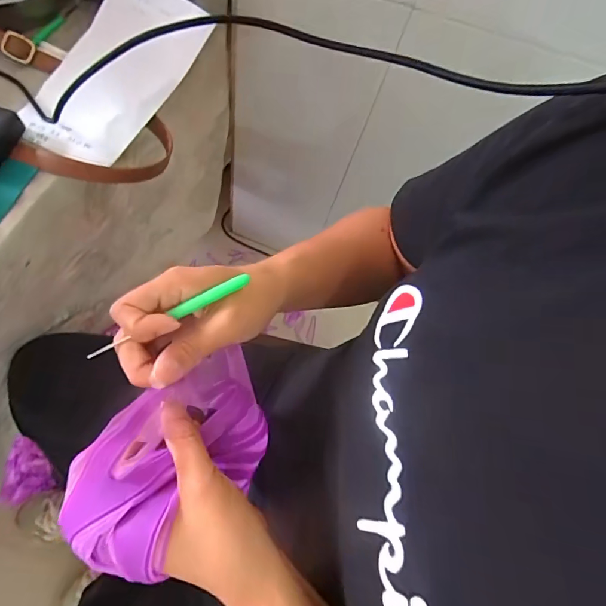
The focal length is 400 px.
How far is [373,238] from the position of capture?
40.0cm

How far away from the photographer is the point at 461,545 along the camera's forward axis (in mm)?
213

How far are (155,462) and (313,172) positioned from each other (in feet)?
2.548

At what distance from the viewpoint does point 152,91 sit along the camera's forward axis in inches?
16.26

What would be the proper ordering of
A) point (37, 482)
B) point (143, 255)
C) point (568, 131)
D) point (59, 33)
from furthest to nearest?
1. point (37, 482)
2. point (143, 255)
3. point (59, 33)
4. point (568, 131)

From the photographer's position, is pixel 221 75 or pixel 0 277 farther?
pixel 221 75

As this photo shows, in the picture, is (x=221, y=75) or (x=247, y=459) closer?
(x=247, y=459)

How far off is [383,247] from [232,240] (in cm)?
84.0

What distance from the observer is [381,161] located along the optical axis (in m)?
0.867

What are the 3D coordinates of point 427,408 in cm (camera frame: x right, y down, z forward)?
(6.7, 5.7, 24.5)

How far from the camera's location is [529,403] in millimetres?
224

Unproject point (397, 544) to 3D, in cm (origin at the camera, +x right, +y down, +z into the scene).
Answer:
(4.5, 12.2, 22.8)

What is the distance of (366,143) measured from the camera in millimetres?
823

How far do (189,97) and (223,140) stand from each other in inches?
8.20

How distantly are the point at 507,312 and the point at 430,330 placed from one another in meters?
0.042

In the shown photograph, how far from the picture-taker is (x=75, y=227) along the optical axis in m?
0.420

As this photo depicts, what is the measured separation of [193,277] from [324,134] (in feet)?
2.124

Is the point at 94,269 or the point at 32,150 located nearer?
the point at 32,150

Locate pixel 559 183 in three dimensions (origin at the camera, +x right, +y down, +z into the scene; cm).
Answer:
(13.3, -6.6, 22.7)

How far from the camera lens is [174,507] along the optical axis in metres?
0.233

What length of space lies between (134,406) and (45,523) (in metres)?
0.786

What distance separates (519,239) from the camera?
0.775 feet

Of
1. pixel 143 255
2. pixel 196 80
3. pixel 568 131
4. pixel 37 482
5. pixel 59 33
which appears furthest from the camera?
pixel 37 482
